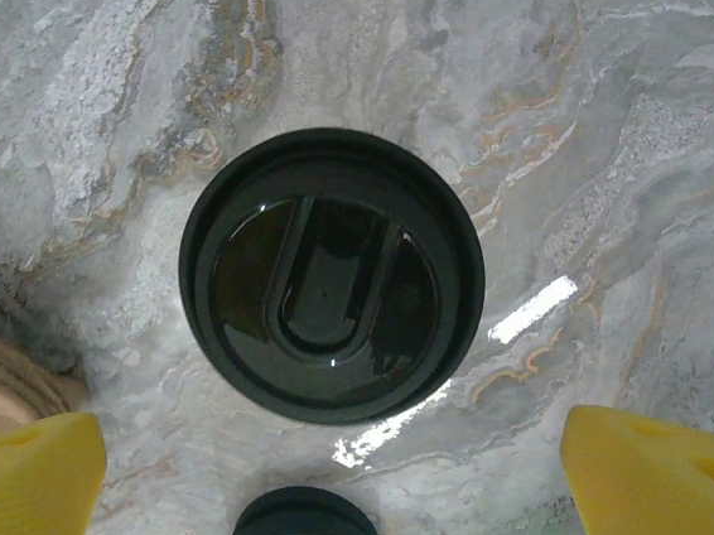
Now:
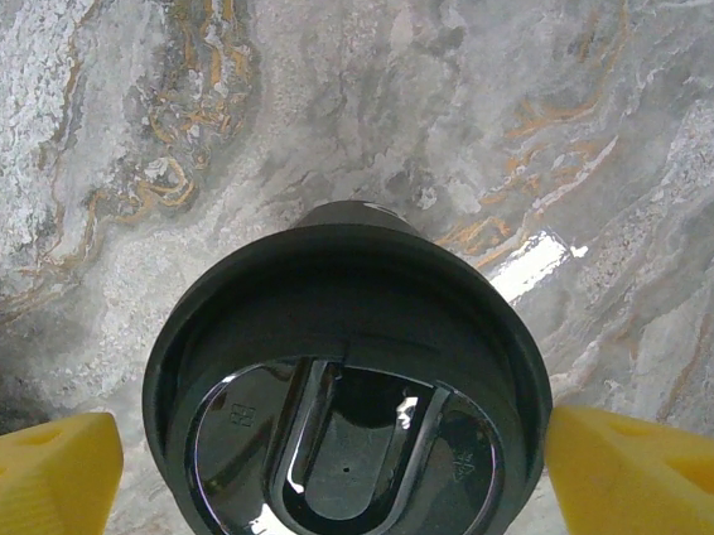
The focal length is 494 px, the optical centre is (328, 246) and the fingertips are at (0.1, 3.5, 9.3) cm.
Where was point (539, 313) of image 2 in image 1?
[512, 274]
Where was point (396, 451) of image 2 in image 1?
[362, 279]
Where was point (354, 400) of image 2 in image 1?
[331, 234]
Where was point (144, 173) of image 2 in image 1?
[183, 141]
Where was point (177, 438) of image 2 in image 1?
[204, 262]
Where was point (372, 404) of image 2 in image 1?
[346, 238]
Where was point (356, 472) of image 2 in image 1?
[332, 296]
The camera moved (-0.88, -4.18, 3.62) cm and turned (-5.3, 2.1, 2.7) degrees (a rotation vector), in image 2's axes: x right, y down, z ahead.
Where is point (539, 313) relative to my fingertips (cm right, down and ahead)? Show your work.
Same point in image 1: (512, 274)
Lens distortion: small
Corrected for the turn = (512, 274) rotated by (5.3, -2.1, -2.7) degrees = (492, 220)
Parallax in y = 220 − 313 = -93 px
Pixels from centre = 220 − 246 = -26 px
Depth = (focal length × move down − pixels from centre × move ahead) ÷ parallax = (494 × (-4.18) − (-26) × 3.62) ÷ (-93) = (-2064.92 − (-94.12)) ÷ (-93) = -1970.8 ÷ (-93) = 21.2 cm
Right of the camera = (x − centre x) × depth ÷ focal length = (539 − 328) × 21.2 ÷ 494 = 9.1 cm
Down from the camera = (y − centre y) × depth ÷ focal length = (313 − 246) × 21.2 ÷ 494 = 2.9 cm
Offset = (right, down, depth) − fingertips = (9.1, 2.9, 21.2) − (0.1, 3.5, 9.3) = (9.0, -0.6, 11.9) cm
Would the fingertips close on that exact spot? no
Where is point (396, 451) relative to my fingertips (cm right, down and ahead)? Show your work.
Same point in image 1: (362, 279)
Lens distortion: small
Corrected for the turn = (362, 279) rotated by (5.3, -2.1, -2.7) degrees = (344, 232)
Parallax in y = 232 − 451 = -219 px
Pixels from centre = 232 − 246 = -14 px
Depth = (focal length × move down − pixels from centre × move ahead) ÷ parallax = (494 × (-4.18) − (-14) × 3.62) ÷ (-219) = (-2064.92 − (-50.68)) ÷ (-219) = -2014.24 ÷ (-219) = 9.2 cm
Right of the camera = (x − centre x) × depth ÷ focal length = (396 − 328) × 9.2 ÷ 494 = 1.3 cm
Down from the camera = (y − centre y) × depth ÷ focal length = (451 − 246) × 9.2 ÷ 494 = 3.8 cm
Offset = (right, down, depth) − fingertips = (1.3, 3.8, 9.2) − (0.1, 3.5, 9.3) = (1.2, 0.3, -0.1) cm
Would the fingertips close on that exact spot? yes
